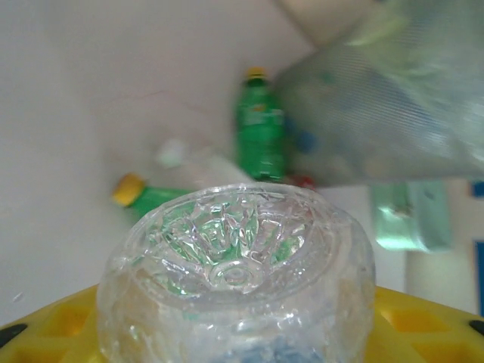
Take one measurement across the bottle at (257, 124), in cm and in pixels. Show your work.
Actual size ≈ 6.2 cm
Edge pixels: (237, 125), (283, 123)
Size in pixels = √((283 - 237)² + (125 - 123)²) = 46 px
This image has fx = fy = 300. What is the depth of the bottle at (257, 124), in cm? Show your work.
Depth = focal length · actual size / size in pixels = 300 · 6.2 / 46 = 40.4 cm
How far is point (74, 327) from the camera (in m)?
0.064
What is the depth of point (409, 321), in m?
0.065
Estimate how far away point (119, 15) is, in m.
0.330
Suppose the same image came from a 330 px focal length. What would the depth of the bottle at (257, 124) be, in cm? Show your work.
Depth = focal length · actual size / size in pixels = 330 · 6.2 / 46 = 44.5 cm
